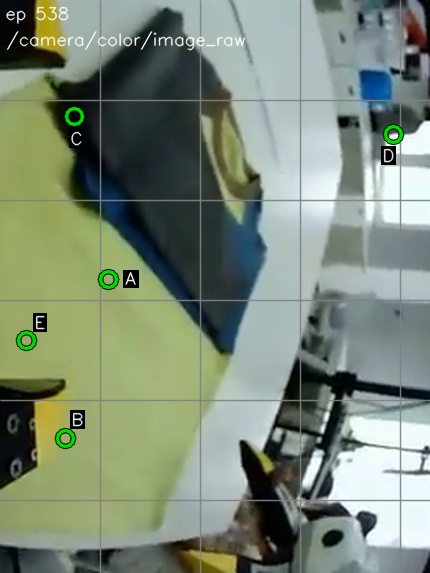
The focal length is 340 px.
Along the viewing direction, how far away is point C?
6.5 in.
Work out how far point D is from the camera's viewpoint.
151.6 in.
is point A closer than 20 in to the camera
Yes.
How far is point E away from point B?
3.3 in.
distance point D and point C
190.8 in.
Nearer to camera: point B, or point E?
Point E.
